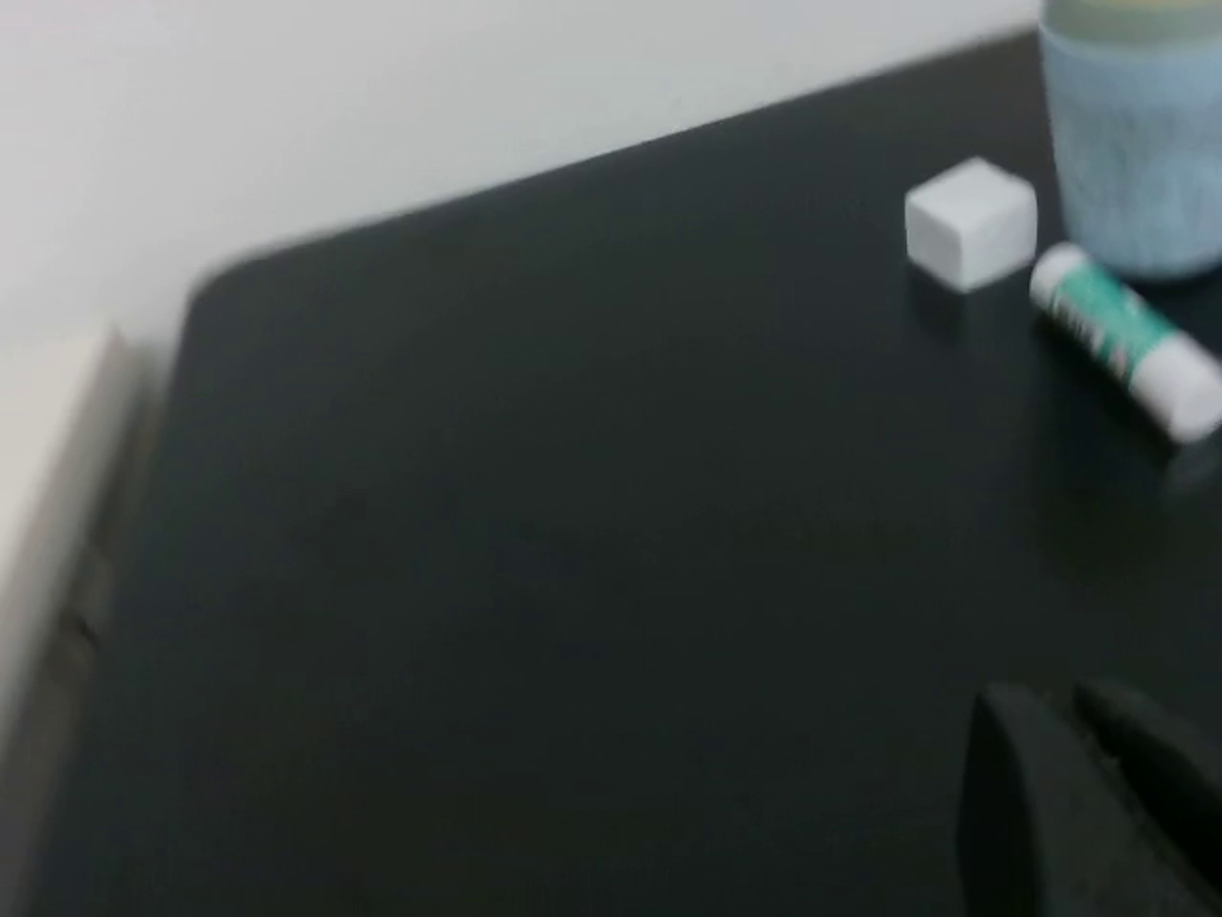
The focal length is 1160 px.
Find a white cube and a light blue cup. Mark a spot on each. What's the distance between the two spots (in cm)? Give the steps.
White cube: pixel (974, 218), depth ≈ 42.6 cm
Light blue cup: pixel (1135, 113), depth ≈ 37.8 cm
Gap across the image ≈ 4.4 cm
Depth gap = 42.6 − 37.8 = 4.8 cm
Distance = √(gap across the image² + depth gap²) = √(4.4² + 4.8²) = 6.5 cm
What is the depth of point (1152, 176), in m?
0.393
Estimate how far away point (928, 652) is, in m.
0.316
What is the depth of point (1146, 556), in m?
0.326
